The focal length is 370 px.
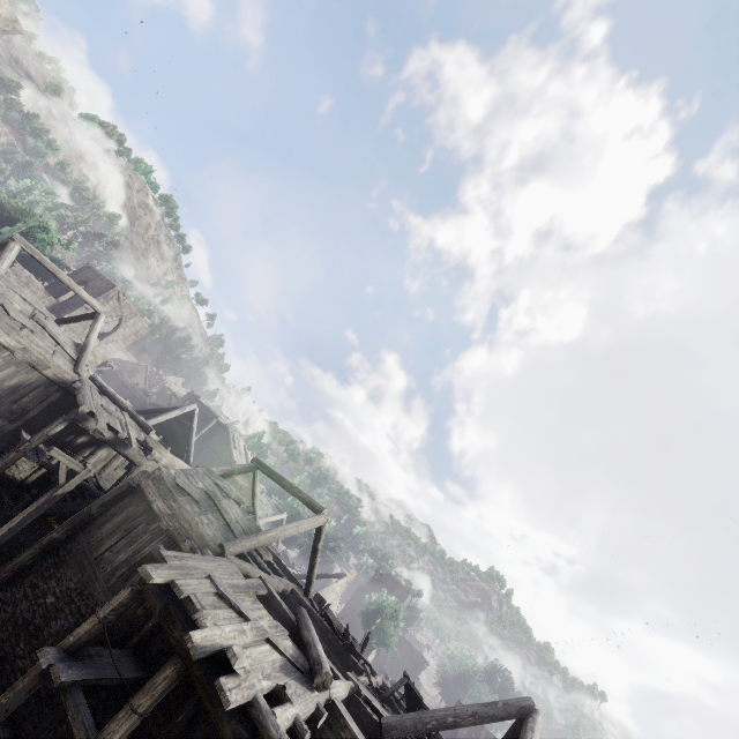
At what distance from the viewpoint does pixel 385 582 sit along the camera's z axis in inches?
1992

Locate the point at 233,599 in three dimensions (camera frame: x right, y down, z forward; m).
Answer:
(-3.37, 5.73, 9.19)

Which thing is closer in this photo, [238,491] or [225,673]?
[225,673]

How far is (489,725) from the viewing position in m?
49.0

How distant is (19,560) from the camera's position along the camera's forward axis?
39.1 ft

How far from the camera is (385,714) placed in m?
10.8

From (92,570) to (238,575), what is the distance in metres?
4.92

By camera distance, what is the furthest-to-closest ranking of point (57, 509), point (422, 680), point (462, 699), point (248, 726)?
point (422, 680)
point (462, 699)
point (57, 509)
point (248, 726)

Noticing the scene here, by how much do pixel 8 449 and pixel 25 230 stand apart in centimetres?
2834

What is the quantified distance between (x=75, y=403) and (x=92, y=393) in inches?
41.3

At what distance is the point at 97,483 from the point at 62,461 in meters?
9.70

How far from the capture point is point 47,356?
16.8 meters

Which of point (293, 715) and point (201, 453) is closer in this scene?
point (293, 715)

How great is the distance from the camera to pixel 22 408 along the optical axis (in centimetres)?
1666

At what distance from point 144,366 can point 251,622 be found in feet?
197

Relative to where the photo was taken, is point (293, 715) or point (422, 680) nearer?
point (293, 715)

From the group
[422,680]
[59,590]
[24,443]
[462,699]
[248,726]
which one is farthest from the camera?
[422,680]

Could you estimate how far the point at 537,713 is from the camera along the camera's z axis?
1077 centimetres

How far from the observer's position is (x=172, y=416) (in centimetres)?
2570

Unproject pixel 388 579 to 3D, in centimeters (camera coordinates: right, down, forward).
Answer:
(262, 2882, 5081)

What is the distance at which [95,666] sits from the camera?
846 centimetres

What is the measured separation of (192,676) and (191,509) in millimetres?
5946

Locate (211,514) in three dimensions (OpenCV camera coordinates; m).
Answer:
(-5.57, 5.12, 13.06)
